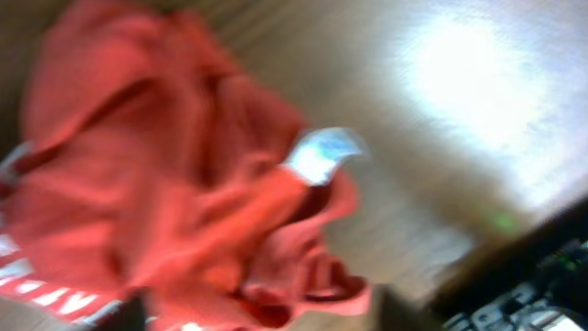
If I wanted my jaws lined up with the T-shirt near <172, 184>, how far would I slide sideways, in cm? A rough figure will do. left: 5 centimeters
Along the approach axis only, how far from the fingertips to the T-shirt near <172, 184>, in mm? 94 millimeters
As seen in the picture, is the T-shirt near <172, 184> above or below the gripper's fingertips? above
